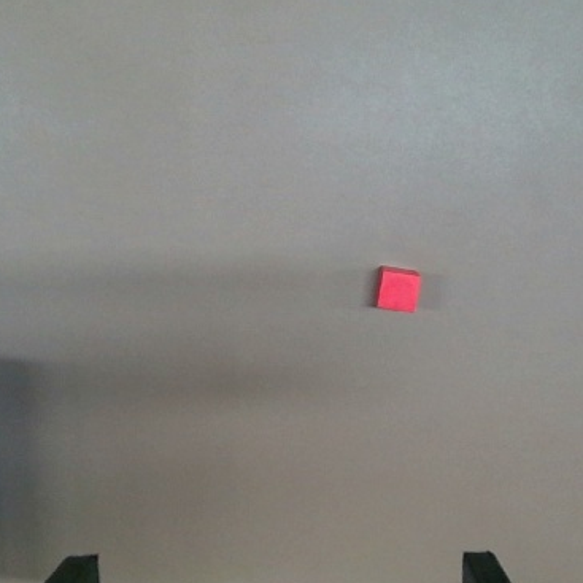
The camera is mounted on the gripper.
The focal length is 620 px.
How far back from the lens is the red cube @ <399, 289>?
57.5cm
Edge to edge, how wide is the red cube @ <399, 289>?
3.7cm
